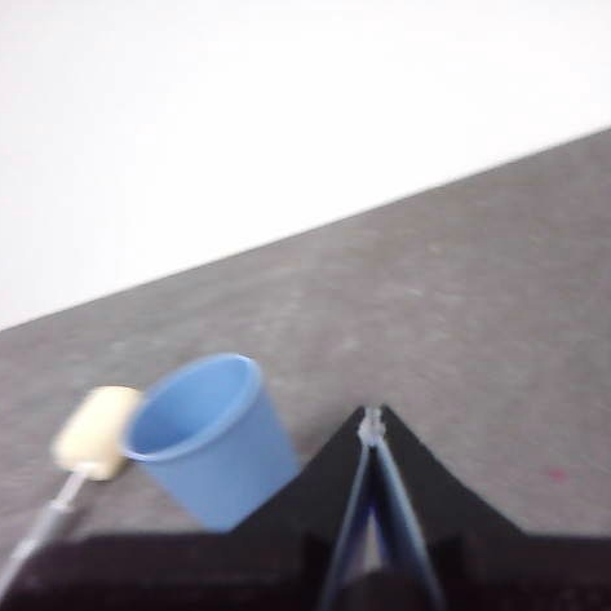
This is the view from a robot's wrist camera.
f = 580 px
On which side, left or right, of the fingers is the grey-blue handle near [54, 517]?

Left.

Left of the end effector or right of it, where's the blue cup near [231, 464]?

Left.

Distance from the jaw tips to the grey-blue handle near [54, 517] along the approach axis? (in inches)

Around 10.0 inches.

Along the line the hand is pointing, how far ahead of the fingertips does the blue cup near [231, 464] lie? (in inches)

Around 5.4 inches.

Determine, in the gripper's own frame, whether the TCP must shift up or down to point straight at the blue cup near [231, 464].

Down.

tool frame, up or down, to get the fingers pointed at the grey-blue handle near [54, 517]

Down.

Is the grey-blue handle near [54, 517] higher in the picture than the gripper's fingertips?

No.

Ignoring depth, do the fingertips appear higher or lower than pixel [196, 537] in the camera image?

Higher.

